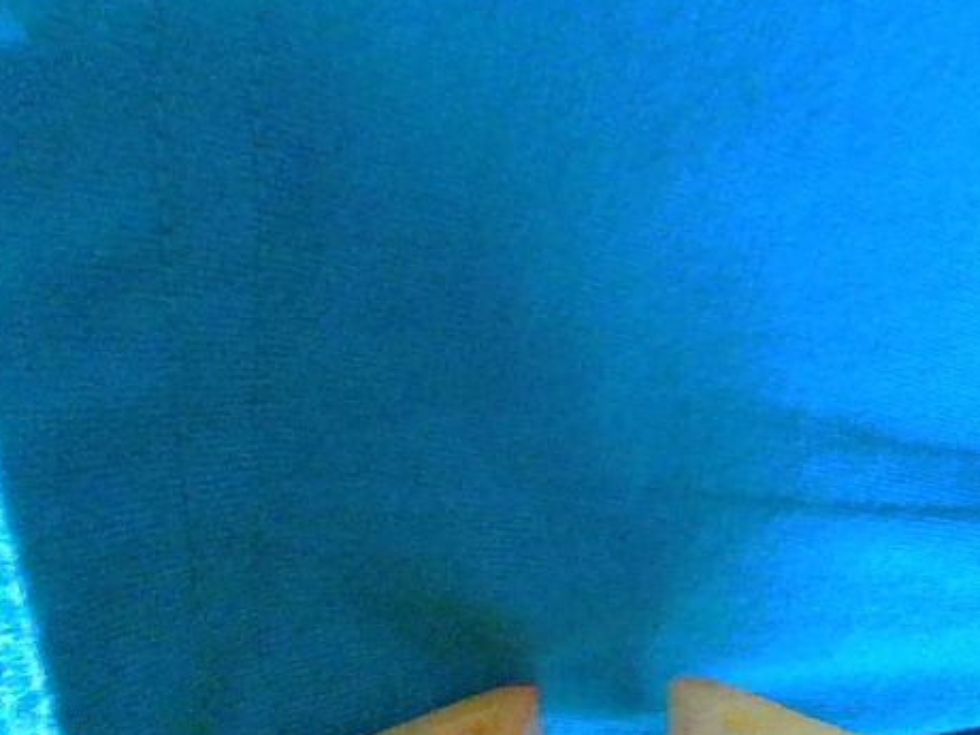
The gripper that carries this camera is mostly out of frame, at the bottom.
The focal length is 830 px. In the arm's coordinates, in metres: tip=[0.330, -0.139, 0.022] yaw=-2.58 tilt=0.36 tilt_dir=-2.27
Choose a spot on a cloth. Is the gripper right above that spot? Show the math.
Cloth: pixel (593, 307)
Going straight down, the gripper lands at: (596, 710)
Gap right in the picture ≈ 0.001 m
Gap up in the picture ≈ 0.048 m
Picture right, in the arm's axes = (cos(yaw), sin(yaw)) = (cos(-2.58), sin(-2.58)) = (-0.846, -0.533)
Picture up, in the arm's axes = (-sin(yaw), cos(yaw)) = (0.533, -0.846)
Move = gap right × picture right + gap up × picture up = 0.001 × (-0.846, -0.533) + 0.048 × (0.533, -0.846) = (0.025, -0.041) m
Target = tip + move = (0.330, -0.139) + (0.025, -0.041) = (0.355, -0.180) m
Length of the move = √(0.025² + (-0.041)²) = 0.048 m
Lined up (within 0.02 m)? 0.048 ≥ 0.02, so no
